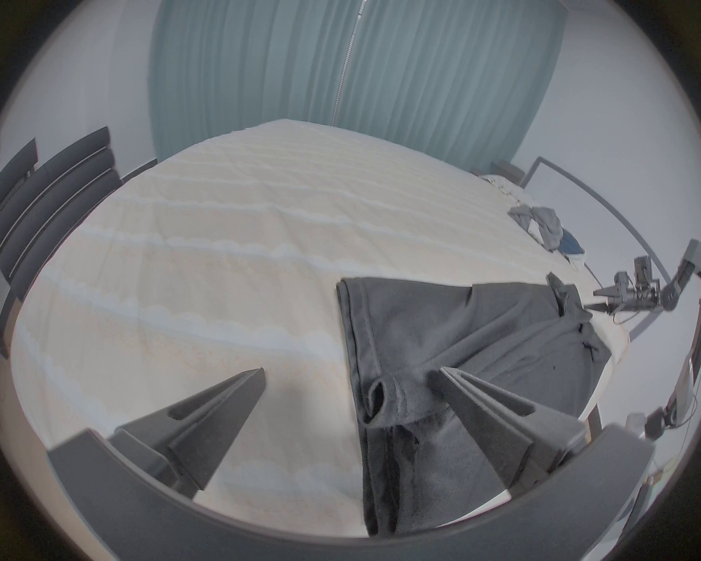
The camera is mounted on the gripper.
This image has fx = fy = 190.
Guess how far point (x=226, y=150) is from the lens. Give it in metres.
0.342 m

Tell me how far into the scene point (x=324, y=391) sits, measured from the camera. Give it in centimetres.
10.0 cm

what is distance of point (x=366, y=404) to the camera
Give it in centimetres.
9.5 cm

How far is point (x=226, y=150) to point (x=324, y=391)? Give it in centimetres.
52.2 cm

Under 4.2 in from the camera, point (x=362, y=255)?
no

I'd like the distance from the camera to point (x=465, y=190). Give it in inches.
23.8 in

